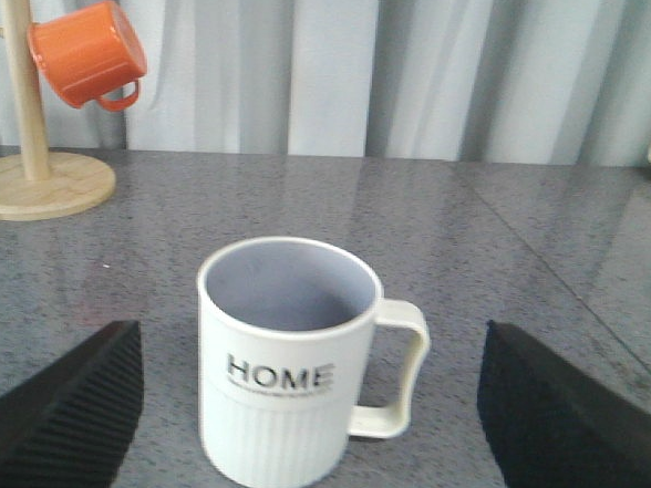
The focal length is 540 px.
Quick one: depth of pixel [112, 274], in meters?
Judging by eye, pixel [112, 274] is 0.402 m from the camera.
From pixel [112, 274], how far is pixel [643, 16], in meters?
The estimated distance from pixel [643, 16] to pixel [112, 274] is 0.648 m.
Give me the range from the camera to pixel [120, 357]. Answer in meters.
The estimated depth of pixel [120, 357] from the camera is 0.103 m.
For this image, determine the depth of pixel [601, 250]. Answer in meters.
Looking through the camera, pixel [601, 250] is about 0.520 m away.
